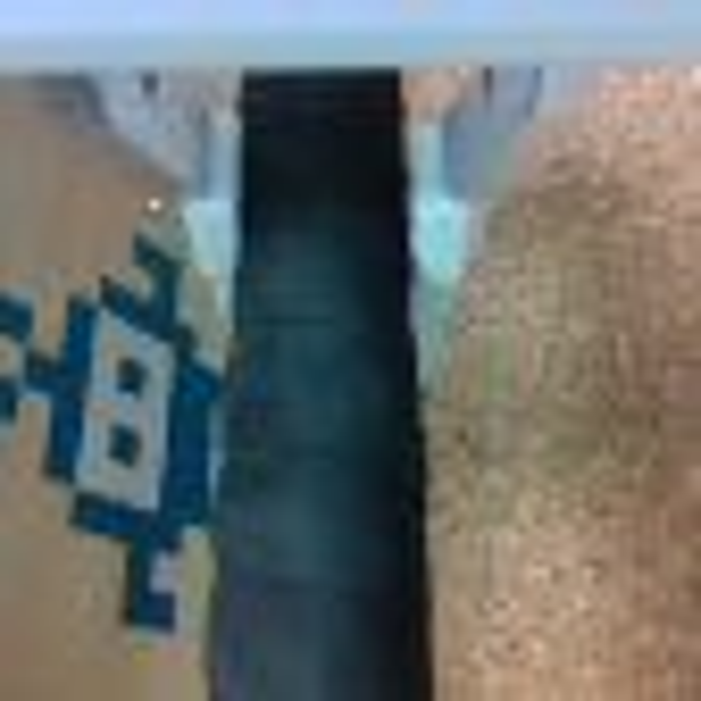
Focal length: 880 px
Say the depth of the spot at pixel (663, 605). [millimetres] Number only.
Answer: 240
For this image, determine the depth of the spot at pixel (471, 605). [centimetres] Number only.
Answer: 26.3
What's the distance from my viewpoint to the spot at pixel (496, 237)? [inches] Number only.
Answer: 11.9
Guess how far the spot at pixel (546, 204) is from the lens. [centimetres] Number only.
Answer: 30.0
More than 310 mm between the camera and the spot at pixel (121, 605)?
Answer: No
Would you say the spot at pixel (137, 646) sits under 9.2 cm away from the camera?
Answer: No
